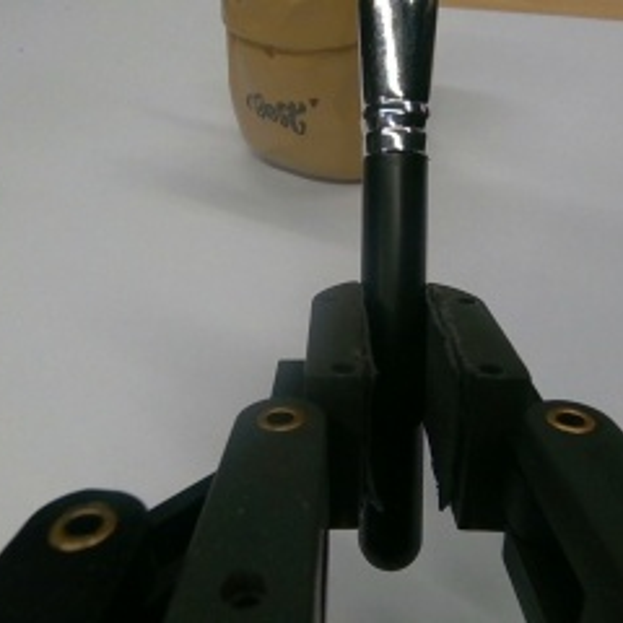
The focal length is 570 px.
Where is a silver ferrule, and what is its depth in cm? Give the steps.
Pixel: (385, 79)
Edges: (362, 77), (429, 77)
Size in the image = 429 - 362 = 67 px
Actual size ≈ 1.1 cm
Distance = focal length * actual size / size in the image = 570 * 1.1 / 67 = 9.4 cm
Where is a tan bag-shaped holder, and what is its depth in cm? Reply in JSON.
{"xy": [294, 61], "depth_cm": 20.3}
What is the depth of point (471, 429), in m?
0.07
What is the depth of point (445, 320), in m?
0.09
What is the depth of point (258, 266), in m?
0.21
